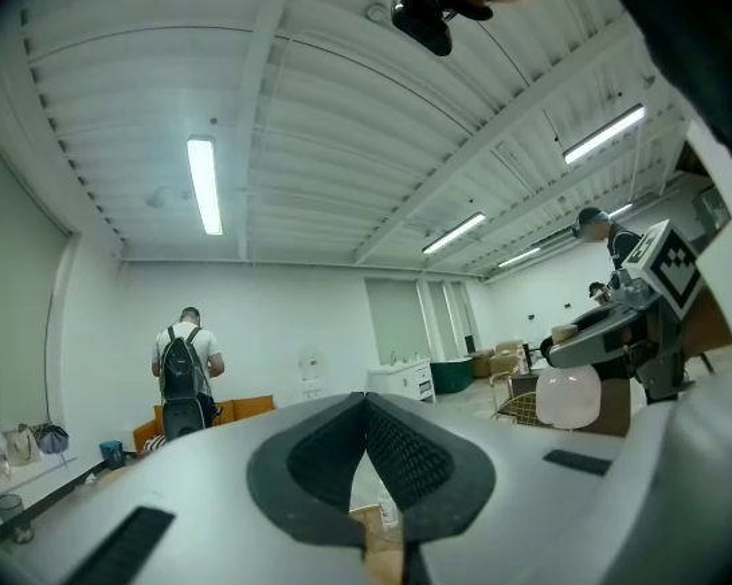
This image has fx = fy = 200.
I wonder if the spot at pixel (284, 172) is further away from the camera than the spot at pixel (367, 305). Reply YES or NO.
NO.
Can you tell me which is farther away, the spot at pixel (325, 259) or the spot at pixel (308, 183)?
Between the spot at pixel (308, 183) and the spot at pixel (325, 259), the one that lies farther from the camera is the spot at pixel (325, 259).
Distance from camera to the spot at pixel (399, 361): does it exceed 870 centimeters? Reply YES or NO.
NO.
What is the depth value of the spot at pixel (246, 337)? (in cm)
Relative to the camera, the spot at pixel (246, 337) sits at a depth of 261 centimeters.
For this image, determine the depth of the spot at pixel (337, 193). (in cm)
The estimated depth of the spot at pixel (337, 193) from the camera is 220 centimeters.
